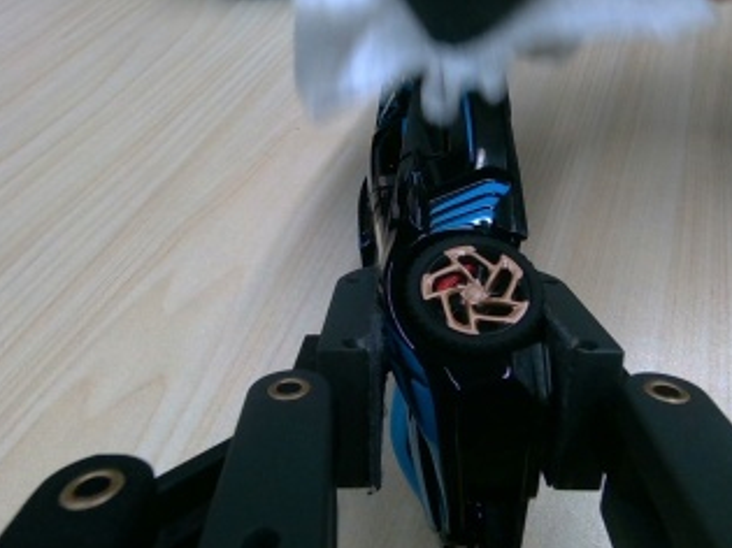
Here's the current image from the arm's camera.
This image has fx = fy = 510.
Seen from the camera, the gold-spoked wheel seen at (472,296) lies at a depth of 7.0cm.
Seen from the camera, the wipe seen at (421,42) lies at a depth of 10.0cm.
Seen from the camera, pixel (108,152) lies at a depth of 22.1cm.
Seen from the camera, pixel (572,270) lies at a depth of 15.5cm.
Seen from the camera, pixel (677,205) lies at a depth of 16.5cm.
